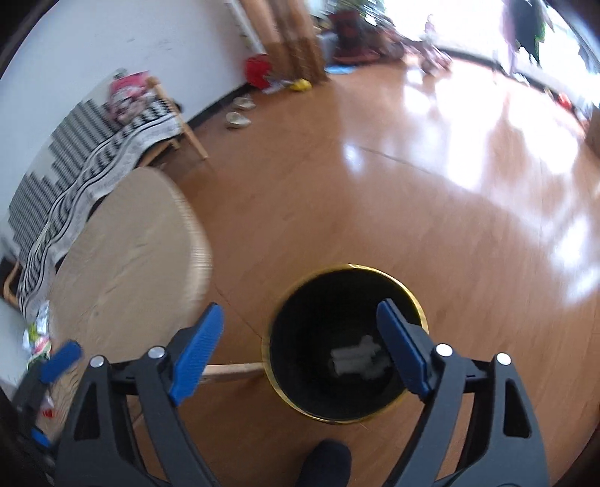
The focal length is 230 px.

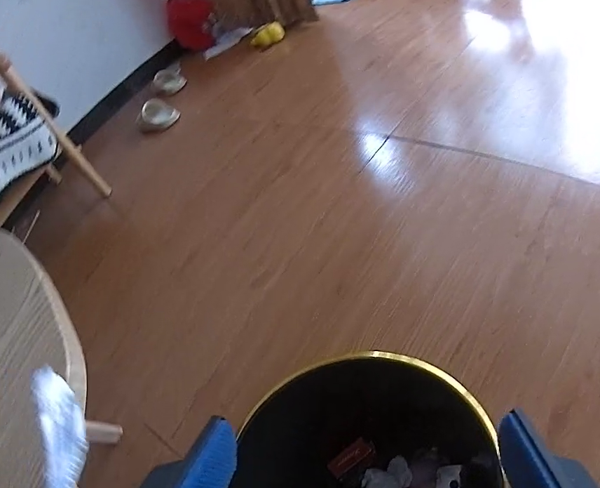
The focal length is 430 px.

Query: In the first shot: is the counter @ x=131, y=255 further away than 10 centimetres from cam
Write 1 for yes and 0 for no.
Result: 1
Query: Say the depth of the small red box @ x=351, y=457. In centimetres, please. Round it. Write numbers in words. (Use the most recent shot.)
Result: Forty-seven centimetres
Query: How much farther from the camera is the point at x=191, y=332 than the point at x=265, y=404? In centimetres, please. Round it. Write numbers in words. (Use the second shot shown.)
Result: Forty-five centimetres
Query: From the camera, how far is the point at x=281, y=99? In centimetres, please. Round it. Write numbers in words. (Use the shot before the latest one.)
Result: One hundred forty-six centimetres
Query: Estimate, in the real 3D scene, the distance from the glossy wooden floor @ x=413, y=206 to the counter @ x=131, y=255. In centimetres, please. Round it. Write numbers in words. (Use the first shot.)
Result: Seventy-four centimetres
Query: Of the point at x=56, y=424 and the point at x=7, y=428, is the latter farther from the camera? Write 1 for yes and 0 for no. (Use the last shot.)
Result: 1
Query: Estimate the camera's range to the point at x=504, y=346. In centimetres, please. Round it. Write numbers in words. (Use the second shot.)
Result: Fifty-six centimetres
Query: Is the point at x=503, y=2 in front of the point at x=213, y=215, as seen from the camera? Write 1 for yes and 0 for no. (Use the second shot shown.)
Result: 0
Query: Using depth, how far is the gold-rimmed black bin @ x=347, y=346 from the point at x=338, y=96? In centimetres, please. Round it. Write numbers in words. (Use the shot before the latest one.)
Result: One hundred forty-three centimetres
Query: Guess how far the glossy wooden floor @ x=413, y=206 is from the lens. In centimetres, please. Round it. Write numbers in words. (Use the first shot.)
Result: Sixty-eight centimetres
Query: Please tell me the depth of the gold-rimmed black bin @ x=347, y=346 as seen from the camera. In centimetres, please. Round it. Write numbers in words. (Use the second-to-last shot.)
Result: Forty-seven centimetres
